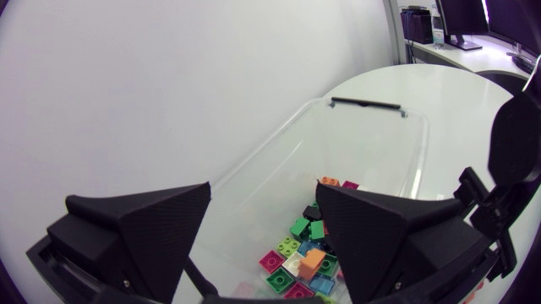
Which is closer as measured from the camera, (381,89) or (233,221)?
(233,221)

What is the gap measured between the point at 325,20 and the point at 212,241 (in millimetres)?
779

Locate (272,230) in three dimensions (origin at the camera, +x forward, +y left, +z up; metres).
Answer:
(0.257, -0.015, -0.136)

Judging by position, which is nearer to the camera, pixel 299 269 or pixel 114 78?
pixel 299 269

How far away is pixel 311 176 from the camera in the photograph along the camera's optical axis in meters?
0.30

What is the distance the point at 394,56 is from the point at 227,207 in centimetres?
94.0

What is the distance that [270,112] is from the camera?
0.55 m

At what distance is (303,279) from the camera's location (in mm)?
213

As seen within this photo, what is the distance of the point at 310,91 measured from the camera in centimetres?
64.3

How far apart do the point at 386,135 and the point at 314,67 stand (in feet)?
1.56

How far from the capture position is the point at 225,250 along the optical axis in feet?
0.67

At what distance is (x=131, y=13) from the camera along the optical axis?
10.09 inches

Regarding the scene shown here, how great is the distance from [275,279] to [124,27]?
0.52 m

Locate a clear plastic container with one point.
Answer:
(371,134)

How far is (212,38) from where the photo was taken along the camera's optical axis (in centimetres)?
39.4

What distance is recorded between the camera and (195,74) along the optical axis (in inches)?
15.54

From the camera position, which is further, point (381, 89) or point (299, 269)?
point (381, 89)

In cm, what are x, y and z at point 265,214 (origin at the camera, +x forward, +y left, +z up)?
(24.5, -0.4, -10.3)
